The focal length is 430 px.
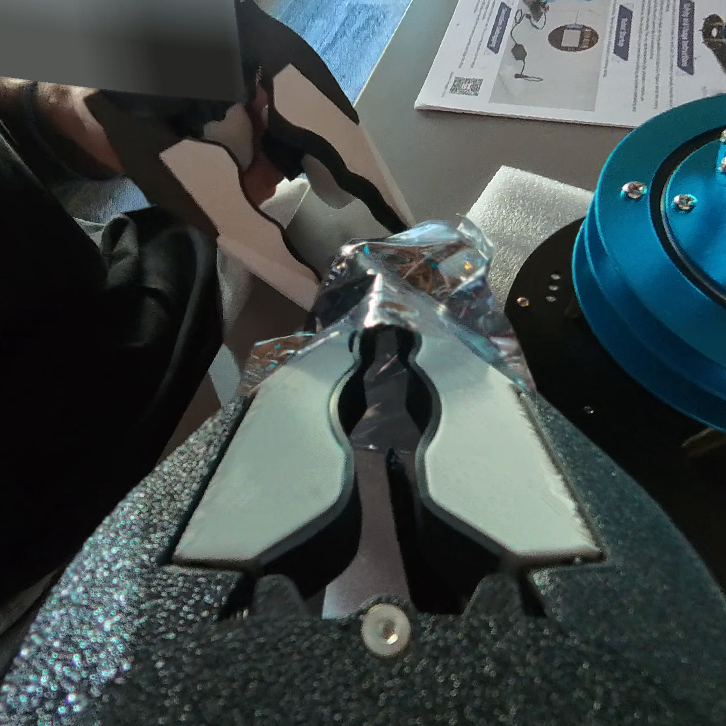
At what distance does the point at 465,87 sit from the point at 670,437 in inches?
10.38

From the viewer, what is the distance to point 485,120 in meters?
0.278

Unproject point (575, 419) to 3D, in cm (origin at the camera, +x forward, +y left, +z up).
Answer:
(17.0, -8.7, -2.2)

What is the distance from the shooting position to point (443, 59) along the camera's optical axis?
312 millimetres

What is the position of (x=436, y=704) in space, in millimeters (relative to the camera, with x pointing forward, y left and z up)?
(46, -8, -36)

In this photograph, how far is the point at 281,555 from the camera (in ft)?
0.216

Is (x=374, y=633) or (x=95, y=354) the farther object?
(x=95, y=354)

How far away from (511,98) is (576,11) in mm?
114

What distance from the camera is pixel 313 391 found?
0.318ft

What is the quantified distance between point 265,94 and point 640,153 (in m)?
0.169

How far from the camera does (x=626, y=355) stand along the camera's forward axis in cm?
13.2

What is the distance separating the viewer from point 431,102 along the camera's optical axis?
11.43 inches

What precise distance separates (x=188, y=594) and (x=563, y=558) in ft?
0.174

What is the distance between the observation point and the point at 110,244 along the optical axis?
0.391 m

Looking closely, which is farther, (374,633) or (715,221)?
(715,221)

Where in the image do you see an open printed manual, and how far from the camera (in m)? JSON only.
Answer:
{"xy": [618, 22], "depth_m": 0.301}

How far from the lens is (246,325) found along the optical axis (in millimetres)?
233

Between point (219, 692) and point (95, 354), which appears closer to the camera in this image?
point (219, 692)
